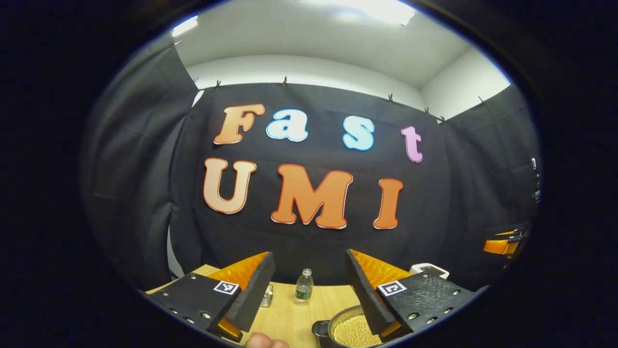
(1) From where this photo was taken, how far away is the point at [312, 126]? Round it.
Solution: 65 centimetres or so.
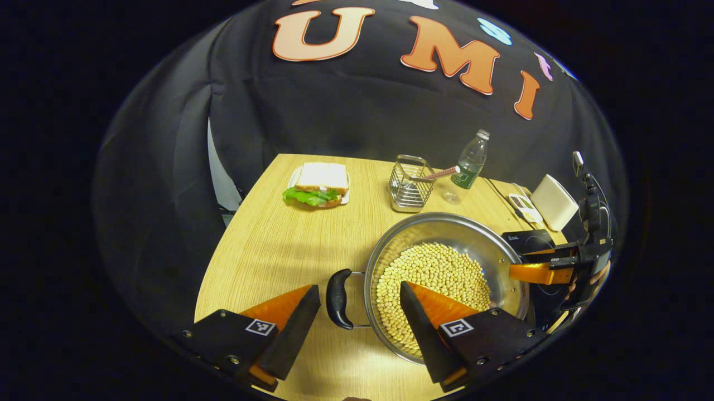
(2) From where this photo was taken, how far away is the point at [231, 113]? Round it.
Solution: 45 centimetres or so.
